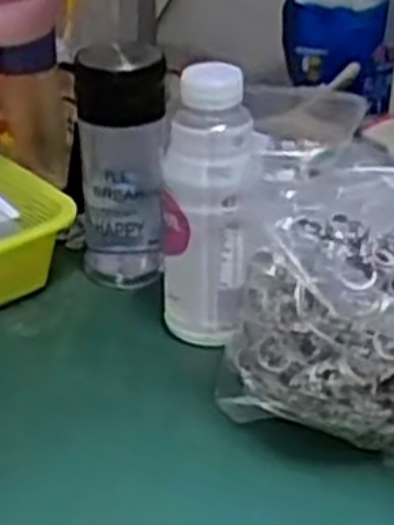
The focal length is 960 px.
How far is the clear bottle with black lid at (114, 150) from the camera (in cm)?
75.3
